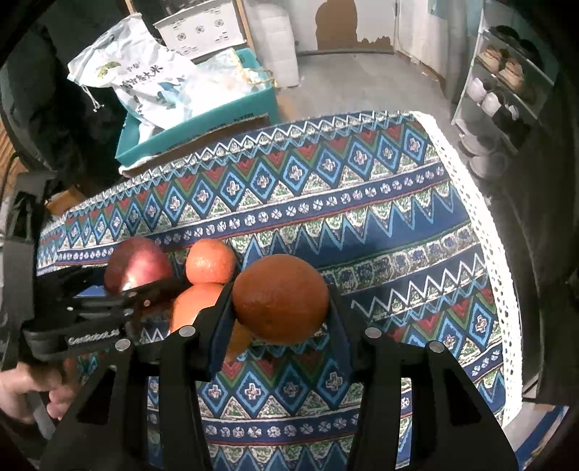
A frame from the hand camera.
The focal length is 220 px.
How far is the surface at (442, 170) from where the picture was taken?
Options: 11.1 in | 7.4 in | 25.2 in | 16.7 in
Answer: 7.4 in
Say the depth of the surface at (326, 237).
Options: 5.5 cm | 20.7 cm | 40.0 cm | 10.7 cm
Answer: 20.7 cm
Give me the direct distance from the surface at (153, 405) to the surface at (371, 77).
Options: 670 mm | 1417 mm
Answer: 1417 mm
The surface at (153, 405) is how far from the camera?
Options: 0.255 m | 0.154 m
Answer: 0.154 m
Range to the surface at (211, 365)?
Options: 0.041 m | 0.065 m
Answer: 0.065 m
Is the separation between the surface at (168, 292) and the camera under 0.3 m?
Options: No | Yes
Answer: Yes
